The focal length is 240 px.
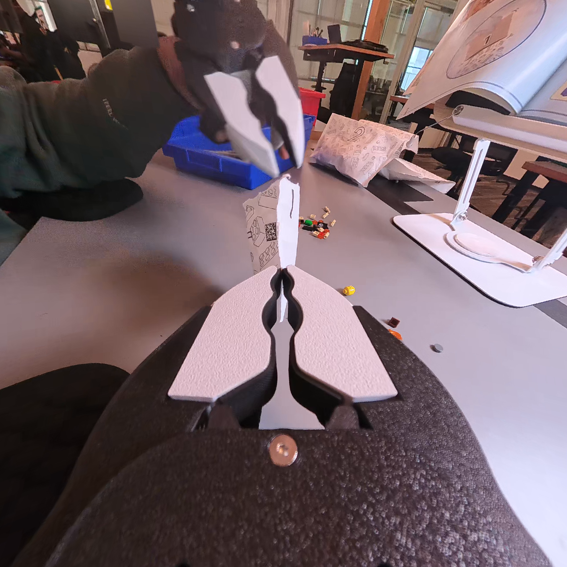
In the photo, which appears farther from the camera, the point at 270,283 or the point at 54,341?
the point at 54,341

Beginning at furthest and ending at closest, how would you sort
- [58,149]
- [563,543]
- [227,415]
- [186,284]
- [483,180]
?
1. [483,180]
2. [58,149]
3. [186,284]
4. [563,543]
5. [227,415]

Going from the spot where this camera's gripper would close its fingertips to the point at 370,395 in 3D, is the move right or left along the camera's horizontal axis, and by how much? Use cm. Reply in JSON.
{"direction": "right", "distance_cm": 2.4}

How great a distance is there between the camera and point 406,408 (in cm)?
6.1

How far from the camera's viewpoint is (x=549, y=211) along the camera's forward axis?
1408 mm

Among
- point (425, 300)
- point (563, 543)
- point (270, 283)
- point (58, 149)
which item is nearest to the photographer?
point (270, 283)

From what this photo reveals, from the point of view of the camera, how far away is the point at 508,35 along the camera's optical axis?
24.6cm

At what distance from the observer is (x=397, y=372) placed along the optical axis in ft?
0.230

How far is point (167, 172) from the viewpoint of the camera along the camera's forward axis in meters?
0.477

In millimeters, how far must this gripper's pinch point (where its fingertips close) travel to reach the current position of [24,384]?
172

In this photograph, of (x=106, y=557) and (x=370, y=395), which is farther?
(x=370, y=395)

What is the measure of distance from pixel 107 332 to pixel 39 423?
0.255 ft

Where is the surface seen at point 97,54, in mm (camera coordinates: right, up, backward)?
(-3404, 4205, -4363)

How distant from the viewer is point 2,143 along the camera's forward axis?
0.906 feet

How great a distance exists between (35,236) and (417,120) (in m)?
2.506

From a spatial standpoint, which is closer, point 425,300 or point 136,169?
point 425,300

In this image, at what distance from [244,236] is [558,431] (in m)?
0.347

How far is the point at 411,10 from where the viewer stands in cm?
428.9

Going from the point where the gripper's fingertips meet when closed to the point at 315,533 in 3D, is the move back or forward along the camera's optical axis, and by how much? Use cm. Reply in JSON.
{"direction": "back", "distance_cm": 10.5}

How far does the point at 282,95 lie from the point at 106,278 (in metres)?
0.241

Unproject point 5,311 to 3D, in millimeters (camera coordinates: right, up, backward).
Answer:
(-236, -23, -201)

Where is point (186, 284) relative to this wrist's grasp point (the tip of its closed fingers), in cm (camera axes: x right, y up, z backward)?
(-10.2, -0.9, -10.5)

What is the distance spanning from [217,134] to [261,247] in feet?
0.446

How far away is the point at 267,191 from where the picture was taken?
0.150m

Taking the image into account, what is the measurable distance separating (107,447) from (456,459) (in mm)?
77

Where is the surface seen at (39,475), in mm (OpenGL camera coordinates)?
(-117, -92, -114)

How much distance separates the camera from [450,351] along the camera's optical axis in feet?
0.726
